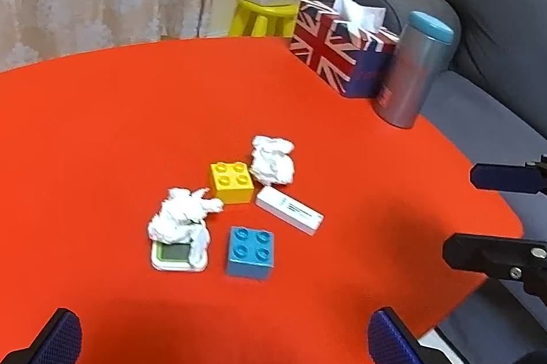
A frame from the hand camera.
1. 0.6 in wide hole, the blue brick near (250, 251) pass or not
nope
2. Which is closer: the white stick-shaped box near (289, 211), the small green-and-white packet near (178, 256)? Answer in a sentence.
Of the white stick-shaped box near (289, 211) and the small green-and-white packet near (178, 256), the shallower in depth is the small green-and-white packet.
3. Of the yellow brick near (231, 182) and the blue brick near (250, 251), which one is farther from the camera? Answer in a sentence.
Of the blue brick near (250, 251) and the yellow brick near (231, 182), the one sitting further away is the yellow brick.
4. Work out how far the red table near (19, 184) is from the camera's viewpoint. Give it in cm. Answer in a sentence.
The red table near (19, 184) sits 28.7 cm from the camera.
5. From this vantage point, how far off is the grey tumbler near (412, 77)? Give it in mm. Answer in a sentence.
The estimated depth of the grey tumbler near (412, 77) from the camera is 386 mm.
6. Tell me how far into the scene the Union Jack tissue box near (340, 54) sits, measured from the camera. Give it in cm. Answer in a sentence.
The Union Jack tissue box near (340, 54) appears at a camera distance of 44.4 cm.
